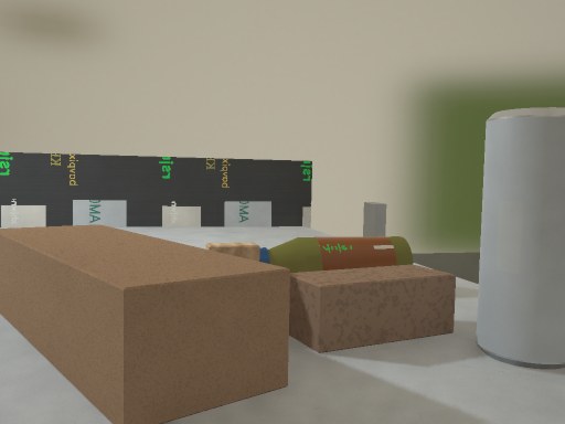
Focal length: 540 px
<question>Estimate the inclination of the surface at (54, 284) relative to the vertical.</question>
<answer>0°</answer>
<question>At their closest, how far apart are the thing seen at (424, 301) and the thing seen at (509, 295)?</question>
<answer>2.1 centimetres</answer>
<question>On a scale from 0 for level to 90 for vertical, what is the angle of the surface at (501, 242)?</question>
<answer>90°</answer>
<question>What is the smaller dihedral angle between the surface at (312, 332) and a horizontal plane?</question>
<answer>90°</answer>
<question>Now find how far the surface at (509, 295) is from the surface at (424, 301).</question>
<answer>5.8 centimetres</answer>
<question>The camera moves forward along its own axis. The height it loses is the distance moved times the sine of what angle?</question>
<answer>4°</answer>
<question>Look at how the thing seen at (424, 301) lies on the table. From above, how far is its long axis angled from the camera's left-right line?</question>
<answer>27°</answer>
